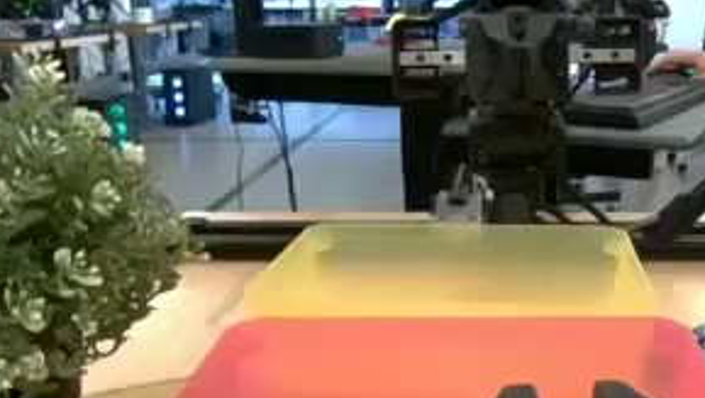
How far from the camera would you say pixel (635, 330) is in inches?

16.8

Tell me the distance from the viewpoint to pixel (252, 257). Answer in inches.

32.1

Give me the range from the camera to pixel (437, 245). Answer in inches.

25.8

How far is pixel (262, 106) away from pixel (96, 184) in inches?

55.4

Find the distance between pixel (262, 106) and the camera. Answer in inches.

69.2

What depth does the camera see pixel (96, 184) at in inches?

14.4

